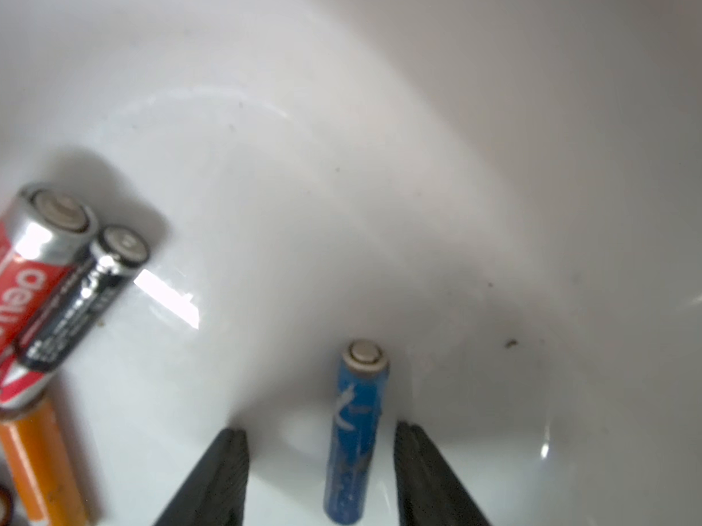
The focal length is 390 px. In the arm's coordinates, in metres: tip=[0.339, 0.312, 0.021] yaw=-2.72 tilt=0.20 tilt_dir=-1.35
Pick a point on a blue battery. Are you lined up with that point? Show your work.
Blue battery: at (354, 432)
Where the gripper would land: (324, 446)
Error right in the picture: about 0.006 m
Error up in the picture: about 0.011 m
Picture right, in the arm's axes = (cos(yaw), sin(yaw)) = (cos(-2.72), sin(-2.72)) = (-0.912, -0.409)
Picture up, in the arm's axes = (-sin(yaw), cos(yaw)) = (0.409, -0.912)
Move = error right * picture right + error up * picture up = 0.006 * (-0.912, -0.409) + 0.011 * (0.409, -0.912) = (-0.001, -0.012) m
Goal = tip + move = (0.339, 0.312) + (-0.001, -0.012) = (0.338, 0.300) m
Distance to move = sqrt((-0.001)^2 + (-0.012)^2) = 0.012 m
Lined up (within 0.02 m)? 0.012 < 0.02, so yes
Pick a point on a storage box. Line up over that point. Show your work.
Storage box: at (494, 153)
Where the gripper would land: (324, 446)
Error right in the picture: about 0.034 m
Error up in the picture: about 0.067 m
Picture right, in the arm's axes = (cos(yaw), sin(yaw)) = (cos(-2.72), sin(-2.72)) = (-0.912, -0.409)
Picture up, in the arm's axes = (-sin(yaw), cos(yaw)) = (0.409, -0.912)
Move = error right * picture right + error up * picture up = 0.034 * (-0.912, -0.409) + 0.067 * (0.409, -0.912) = (-0.004, -0.075) m
Goal = tip + move = (0.339, 0.312) + (-0.004, -0.075) = (0.335, 0.237) m
Distance to move = sqrt((-0.004)^2 + (-0.075)^2) = 0.075 m
Already lined up (within 0.02 m)? 0.075 >= 0.02, so no
